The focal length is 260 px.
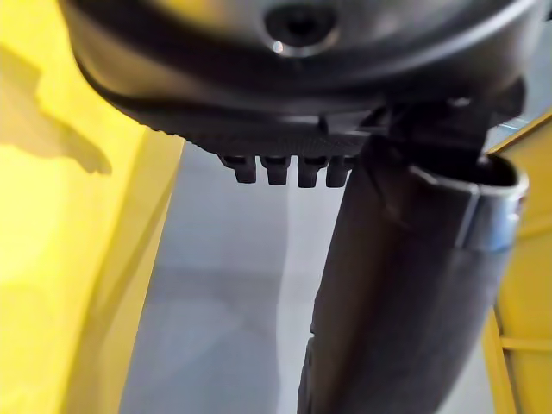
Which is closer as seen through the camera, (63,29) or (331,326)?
(331,326)

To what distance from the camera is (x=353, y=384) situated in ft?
0.202

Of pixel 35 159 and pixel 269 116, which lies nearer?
pixel 269 116

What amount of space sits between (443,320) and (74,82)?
0.871 feet

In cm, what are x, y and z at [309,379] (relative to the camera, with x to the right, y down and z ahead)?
(0.7, 4.9, 8.0)

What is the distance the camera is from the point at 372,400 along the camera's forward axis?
0.198 ft

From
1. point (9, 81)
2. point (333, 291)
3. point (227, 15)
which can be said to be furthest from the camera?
point (9, 81)

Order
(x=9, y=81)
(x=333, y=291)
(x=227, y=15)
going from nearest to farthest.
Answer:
1. (x=227, y=15)
2. (x=333, y=291)
3. (x=9, y=81)

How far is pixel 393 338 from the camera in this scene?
0.054 m

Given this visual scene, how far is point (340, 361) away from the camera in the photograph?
0.063 meters

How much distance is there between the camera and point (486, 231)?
44mm

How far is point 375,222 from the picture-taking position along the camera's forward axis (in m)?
0.052

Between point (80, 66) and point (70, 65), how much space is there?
192 mm

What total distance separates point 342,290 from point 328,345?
0.017 metres

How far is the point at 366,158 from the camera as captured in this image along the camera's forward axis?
0.188 feet

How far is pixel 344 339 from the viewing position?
62 mm

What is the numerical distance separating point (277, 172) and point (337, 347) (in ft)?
0.368

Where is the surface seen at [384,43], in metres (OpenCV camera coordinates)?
(0.015, -0.027, 0.039)

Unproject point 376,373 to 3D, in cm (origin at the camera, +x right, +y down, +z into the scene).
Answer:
(2.0, 3.4, 5.8)

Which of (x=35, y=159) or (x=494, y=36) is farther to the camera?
(x=35, y=159)

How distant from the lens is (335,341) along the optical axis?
6.5 centimetres

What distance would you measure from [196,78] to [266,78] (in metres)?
0.012
